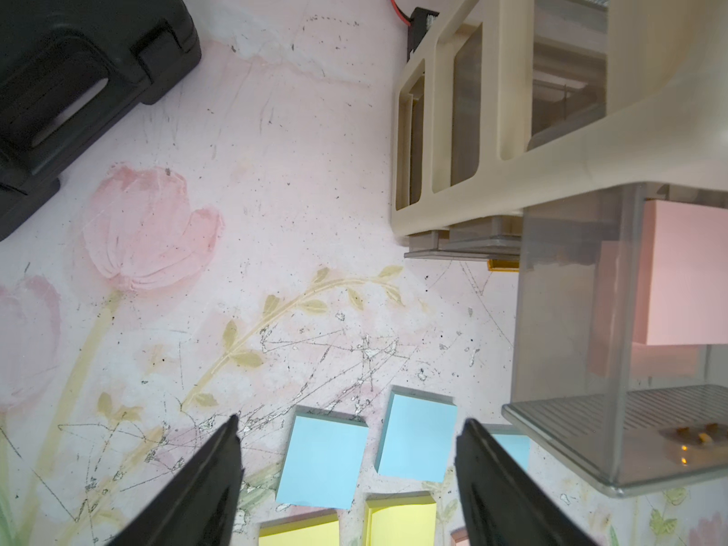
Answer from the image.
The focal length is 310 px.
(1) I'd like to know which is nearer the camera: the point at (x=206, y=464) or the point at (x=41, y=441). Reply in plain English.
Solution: The point at (x=206, y=464) is the nearer one.
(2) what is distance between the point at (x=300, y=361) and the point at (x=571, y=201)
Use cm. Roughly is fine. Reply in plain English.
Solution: I get 25 cm.
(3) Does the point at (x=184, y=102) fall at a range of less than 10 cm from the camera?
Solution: no
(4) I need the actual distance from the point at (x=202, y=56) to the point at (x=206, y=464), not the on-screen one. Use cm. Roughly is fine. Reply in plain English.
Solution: 33 cm
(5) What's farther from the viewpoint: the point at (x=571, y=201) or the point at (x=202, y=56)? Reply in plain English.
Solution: That's the point at (x=202, y=56).
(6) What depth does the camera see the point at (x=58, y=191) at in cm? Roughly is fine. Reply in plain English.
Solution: Depth: 25 cm.
